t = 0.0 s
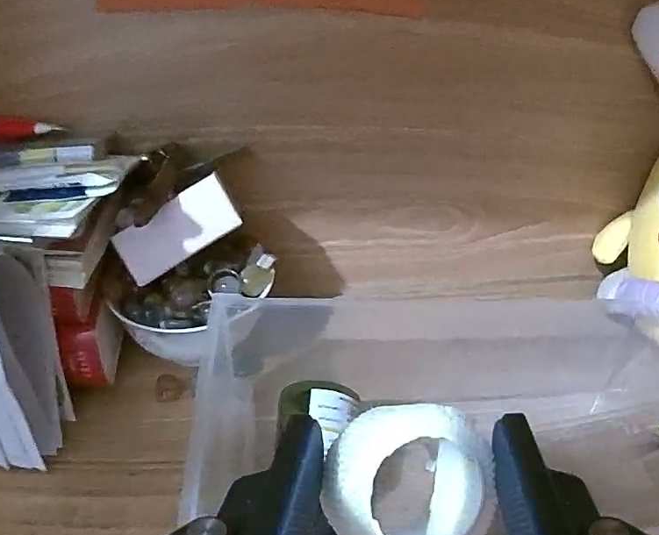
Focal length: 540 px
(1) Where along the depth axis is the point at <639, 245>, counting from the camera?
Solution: 36.4 cm
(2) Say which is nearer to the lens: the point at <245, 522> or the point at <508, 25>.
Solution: the point at <245, 522>
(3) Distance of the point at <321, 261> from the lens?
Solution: 40.3 cm
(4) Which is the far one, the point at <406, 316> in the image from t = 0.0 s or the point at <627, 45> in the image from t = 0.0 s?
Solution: the point at <627, 45> in the image from t = 0.0 s
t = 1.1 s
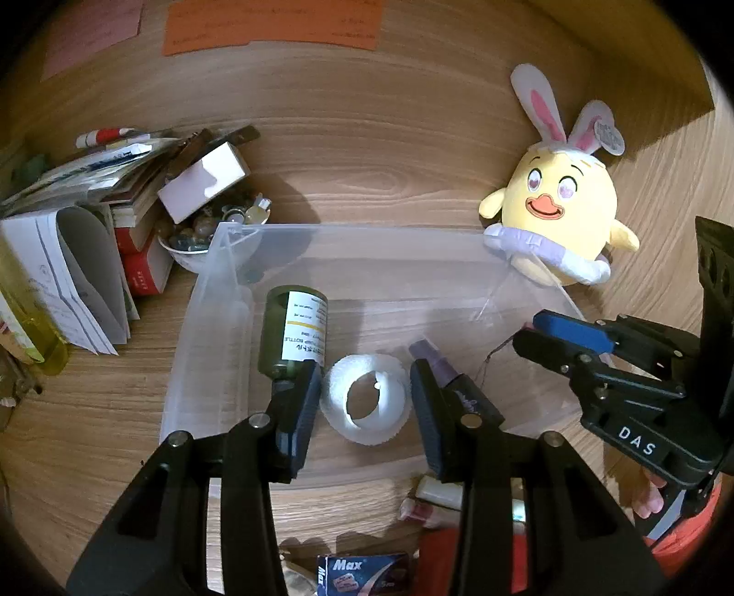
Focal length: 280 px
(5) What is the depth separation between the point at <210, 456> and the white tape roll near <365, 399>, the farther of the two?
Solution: 12.0 cm
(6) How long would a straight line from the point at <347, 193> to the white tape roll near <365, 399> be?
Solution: 22.3 cm
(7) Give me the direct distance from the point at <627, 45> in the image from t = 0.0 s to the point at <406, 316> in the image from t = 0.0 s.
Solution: 27.7 cm
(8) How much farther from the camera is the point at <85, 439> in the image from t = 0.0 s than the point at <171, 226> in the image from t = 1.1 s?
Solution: 9.0 cm
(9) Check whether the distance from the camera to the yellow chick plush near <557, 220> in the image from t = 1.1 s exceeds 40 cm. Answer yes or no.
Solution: no
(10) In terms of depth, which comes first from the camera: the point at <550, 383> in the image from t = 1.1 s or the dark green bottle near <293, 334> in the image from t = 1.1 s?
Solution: the dark green bottle near <293, 334> in the image from t = 1.1 s
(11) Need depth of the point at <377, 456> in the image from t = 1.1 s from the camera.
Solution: 15.5 cm
